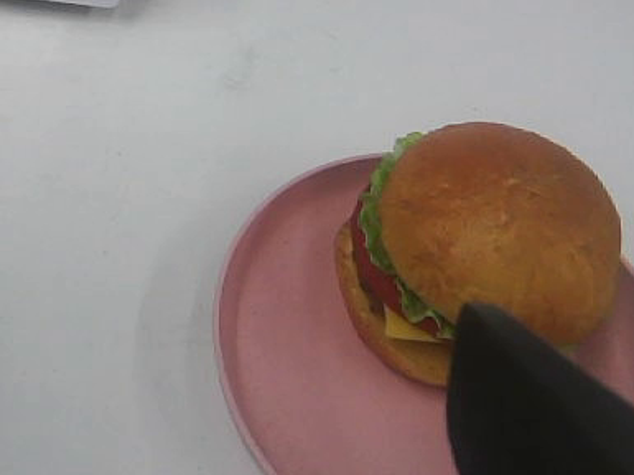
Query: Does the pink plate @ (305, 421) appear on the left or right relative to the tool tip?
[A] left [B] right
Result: [B] right
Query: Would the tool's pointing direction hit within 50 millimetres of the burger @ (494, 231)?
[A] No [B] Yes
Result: [A] No
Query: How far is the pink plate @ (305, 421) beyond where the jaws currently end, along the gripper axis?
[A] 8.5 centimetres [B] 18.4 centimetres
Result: [B] 18.4 centimetres
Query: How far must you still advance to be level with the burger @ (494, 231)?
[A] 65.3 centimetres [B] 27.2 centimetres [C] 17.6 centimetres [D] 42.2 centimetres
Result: [C] 17.6 centimetres
